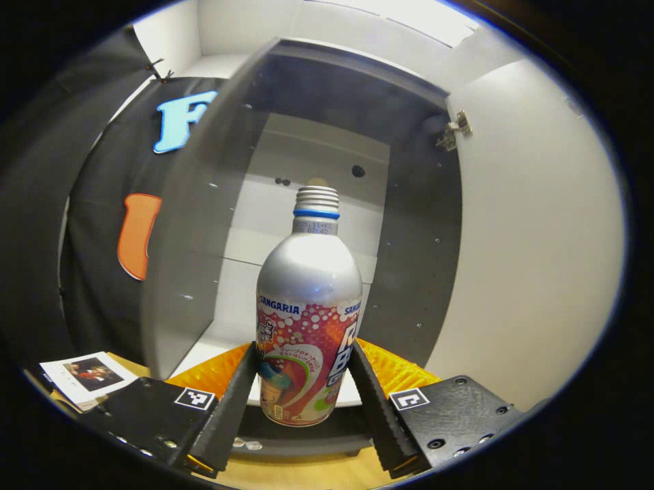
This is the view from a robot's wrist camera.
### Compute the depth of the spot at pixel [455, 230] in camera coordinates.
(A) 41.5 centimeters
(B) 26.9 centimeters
B

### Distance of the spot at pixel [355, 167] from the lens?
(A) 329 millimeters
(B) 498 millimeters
B

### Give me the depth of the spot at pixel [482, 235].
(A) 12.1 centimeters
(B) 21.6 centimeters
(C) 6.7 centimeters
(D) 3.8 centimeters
B

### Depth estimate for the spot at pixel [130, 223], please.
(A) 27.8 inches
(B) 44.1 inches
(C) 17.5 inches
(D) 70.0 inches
C

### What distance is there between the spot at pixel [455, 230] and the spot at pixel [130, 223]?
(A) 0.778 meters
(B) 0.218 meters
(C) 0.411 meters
A

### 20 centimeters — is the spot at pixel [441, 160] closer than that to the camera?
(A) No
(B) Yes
A

